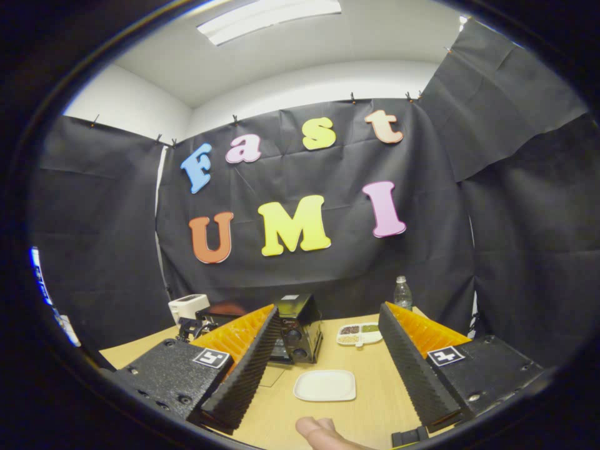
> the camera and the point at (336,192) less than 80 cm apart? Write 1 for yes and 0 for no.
0
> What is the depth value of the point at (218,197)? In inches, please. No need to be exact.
44
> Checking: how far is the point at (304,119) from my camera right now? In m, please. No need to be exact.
1.13
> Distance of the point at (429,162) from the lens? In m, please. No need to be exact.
0.89
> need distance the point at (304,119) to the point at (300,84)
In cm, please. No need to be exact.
93
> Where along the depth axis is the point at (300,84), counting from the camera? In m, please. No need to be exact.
1.54
